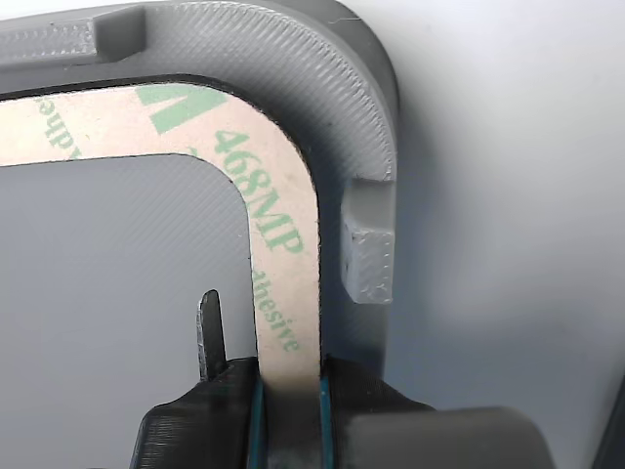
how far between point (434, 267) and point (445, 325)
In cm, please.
Roughly 1.9 cm.
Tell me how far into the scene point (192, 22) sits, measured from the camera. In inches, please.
Roughly 4.1 in.
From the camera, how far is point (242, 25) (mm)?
Roughly 104 mm.
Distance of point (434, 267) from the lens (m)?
Roughly 0.180 m.
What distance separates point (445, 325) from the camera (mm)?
Roughly 188 mm.
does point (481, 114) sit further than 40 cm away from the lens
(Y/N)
N.
